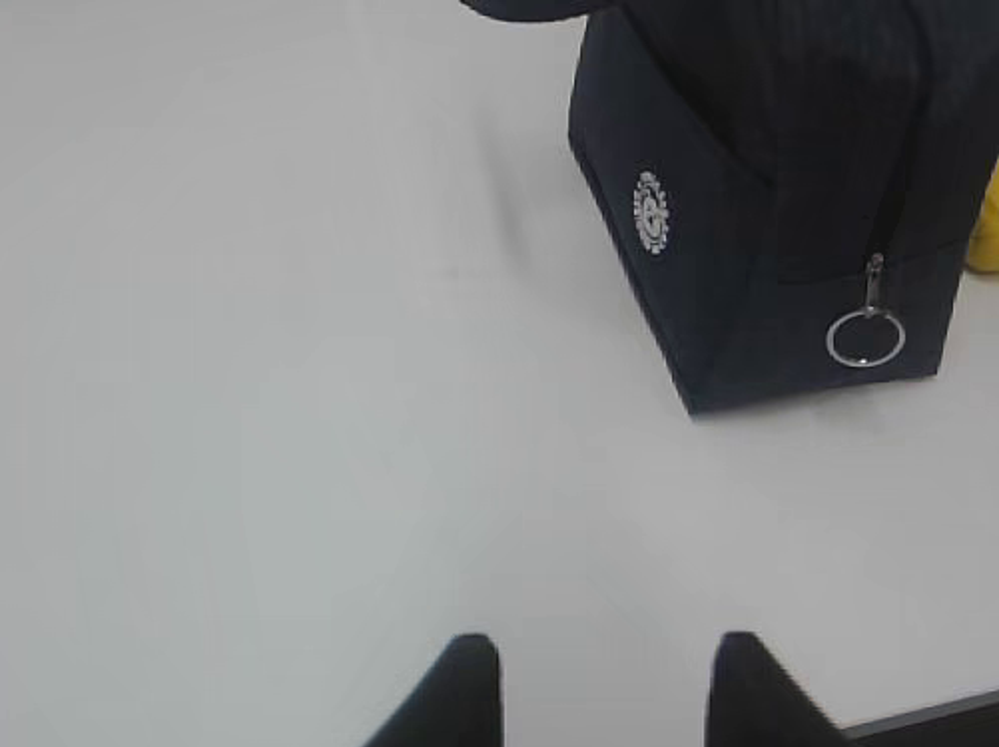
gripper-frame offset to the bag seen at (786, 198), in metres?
0.051 to the right, 0.040 up and 0.173 forward
